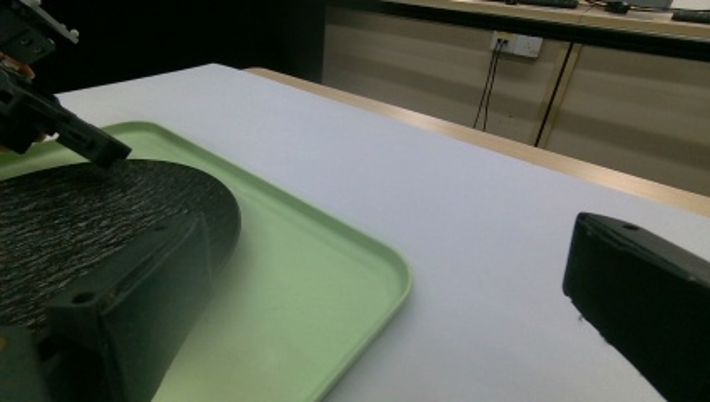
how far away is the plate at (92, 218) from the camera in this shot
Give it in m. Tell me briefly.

The plate at (92, 218) sits 0.254 metres from the camera.

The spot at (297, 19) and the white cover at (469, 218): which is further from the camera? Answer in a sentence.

Seen from the camera, of the spot at (297, 19) and the white cover at (469, 218) the further one is the spot at (297, 19).

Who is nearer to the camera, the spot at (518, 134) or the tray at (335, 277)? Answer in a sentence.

Between the spot at (518, 134) and the tray at (335, 277), the one more in the foreground is the tray at (335, 277).

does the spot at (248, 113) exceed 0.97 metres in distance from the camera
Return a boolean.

False

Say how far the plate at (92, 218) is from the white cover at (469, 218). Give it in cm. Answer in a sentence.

The distance from the plate at (92, 218) to the white cover at (469, 218) is 29.1 centimetres.

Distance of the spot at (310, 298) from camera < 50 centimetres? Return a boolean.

True

